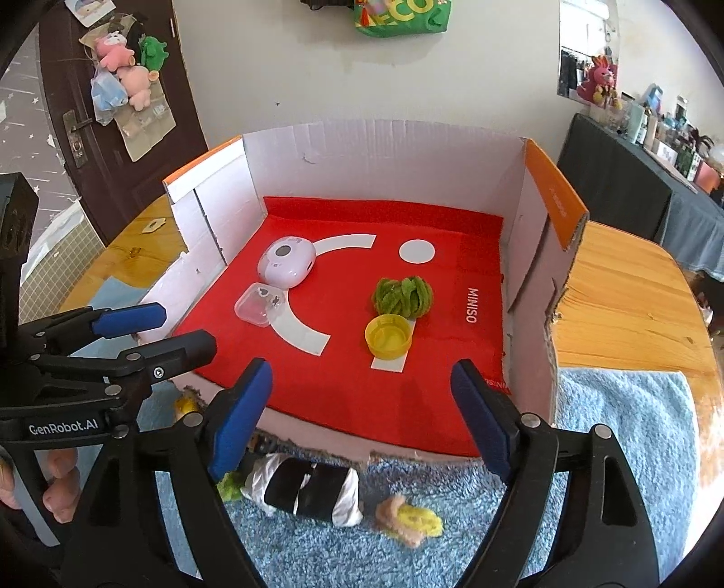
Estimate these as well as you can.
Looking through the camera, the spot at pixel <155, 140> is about 0.940 m away.
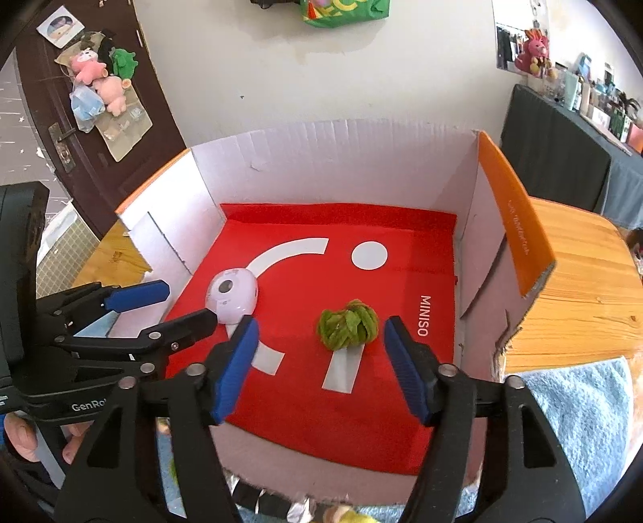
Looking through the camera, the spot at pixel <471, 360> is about 0.125 m away.
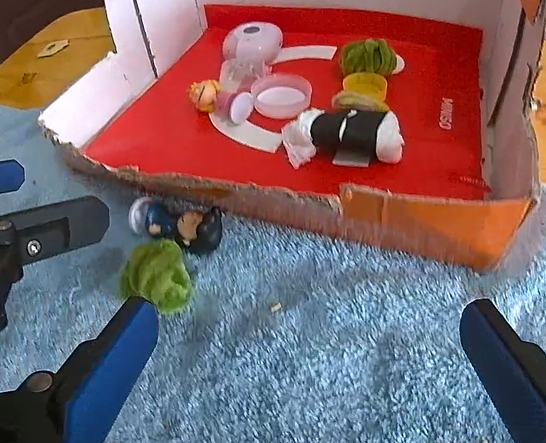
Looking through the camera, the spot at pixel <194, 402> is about 0.148 m away.
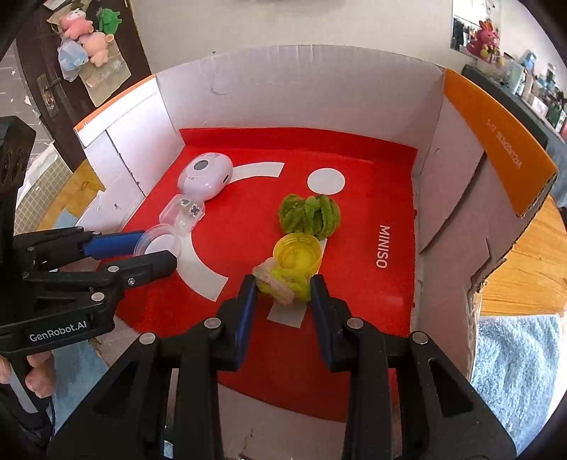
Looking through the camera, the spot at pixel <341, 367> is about 0.063 m away.
